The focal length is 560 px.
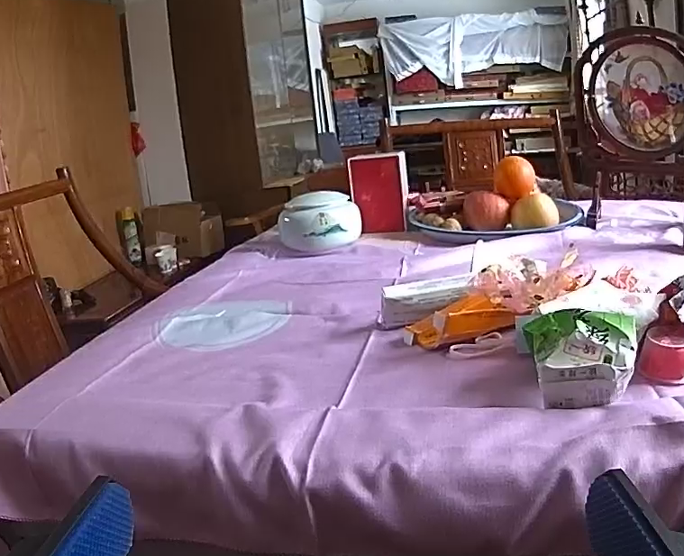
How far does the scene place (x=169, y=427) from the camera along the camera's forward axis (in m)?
0.387

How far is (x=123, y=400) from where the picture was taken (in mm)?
436

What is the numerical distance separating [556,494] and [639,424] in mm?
76

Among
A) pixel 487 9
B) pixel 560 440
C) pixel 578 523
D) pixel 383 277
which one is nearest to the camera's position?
pixel 578 523

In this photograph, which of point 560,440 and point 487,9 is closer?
point 560,440

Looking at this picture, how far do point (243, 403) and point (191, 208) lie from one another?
7.518ft

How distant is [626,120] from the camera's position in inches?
32.57

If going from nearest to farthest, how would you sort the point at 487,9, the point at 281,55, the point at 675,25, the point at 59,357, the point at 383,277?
the point at 383,277, the point at 59,357, the point at 675,25, the point at 281,55, the point at 487,9

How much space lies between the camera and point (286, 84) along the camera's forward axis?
10.678 feet

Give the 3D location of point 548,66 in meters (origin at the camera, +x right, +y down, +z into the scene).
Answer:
(1.869, -1.985, 4.607)

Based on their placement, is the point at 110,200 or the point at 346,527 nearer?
the point at 346,527

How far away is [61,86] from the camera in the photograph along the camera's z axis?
2.203 m

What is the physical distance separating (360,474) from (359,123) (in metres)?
5.234

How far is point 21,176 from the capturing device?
6.503ft

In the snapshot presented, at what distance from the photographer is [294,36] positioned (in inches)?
133.11

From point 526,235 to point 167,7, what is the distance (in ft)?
8.370

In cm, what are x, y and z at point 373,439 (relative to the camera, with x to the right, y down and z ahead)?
(2.0, 10.3, 34.5)

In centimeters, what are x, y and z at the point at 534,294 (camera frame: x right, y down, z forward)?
(16.7, 1.2, 46.2)

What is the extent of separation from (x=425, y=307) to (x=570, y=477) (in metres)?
0.271

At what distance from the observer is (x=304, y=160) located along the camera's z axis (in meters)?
3.530

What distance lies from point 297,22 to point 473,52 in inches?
79.61

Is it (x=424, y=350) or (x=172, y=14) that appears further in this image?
(x=172, y=14)

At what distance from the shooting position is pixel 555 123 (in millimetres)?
1505
